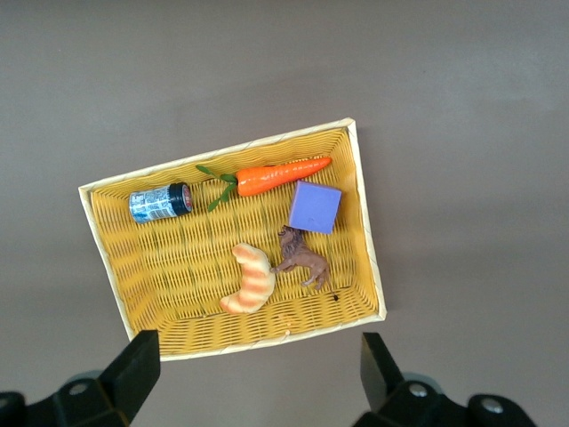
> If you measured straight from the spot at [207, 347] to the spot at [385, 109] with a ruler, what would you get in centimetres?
Approximately 44.8 cm.
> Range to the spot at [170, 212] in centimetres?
Approximately 49.2 cm.
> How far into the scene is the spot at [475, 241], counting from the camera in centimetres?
Approximately 54.0 cm.
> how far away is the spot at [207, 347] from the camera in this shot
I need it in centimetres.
Approximately 52.4 cm.
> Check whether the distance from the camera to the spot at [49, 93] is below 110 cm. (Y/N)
Y.
